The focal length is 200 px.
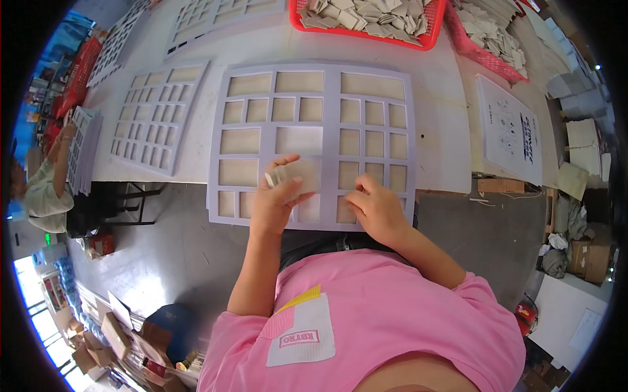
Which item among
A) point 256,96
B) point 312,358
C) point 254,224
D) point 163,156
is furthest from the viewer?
point 163,156

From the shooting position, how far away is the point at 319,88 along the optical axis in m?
0.370

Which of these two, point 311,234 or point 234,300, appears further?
point 311,234

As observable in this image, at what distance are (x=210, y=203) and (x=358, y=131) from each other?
33.7 centimetres

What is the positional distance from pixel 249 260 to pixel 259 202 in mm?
98

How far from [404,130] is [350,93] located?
134 mm

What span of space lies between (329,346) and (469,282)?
28.0cm

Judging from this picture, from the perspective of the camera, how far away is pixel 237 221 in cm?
39.0

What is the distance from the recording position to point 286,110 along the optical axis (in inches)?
14.60

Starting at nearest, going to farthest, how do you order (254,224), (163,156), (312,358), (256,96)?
(312,358) < (254,224) < (256,96) < (163,156)

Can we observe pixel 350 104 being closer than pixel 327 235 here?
Yes

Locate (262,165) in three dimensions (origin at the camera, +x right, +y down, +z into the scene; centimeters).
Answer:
(-10.6, -6.3, 37.9)

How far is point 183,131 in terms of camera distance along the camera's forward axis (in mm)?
429

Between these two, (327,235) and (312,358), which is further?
(327,235)

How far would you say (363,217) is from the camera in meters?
0.328

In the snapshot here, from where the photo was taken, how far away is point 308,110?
1.242 ft

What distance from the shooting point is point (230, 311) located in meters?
0.307

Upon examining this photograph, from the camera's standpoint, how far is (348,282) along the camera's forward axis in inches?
10.26

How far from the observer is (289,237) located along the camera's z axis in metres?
0.451

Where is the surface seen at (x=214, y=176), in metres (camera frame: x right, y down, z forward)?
(-0.215, -0.044, 0.382)

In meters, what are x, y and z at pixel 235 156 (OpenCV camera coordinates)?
(-0.164, -0.083, 0.376)

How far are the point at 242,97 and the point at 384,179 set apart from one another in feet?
1.109

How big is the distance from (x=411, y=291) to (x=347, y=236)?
0.201 meters
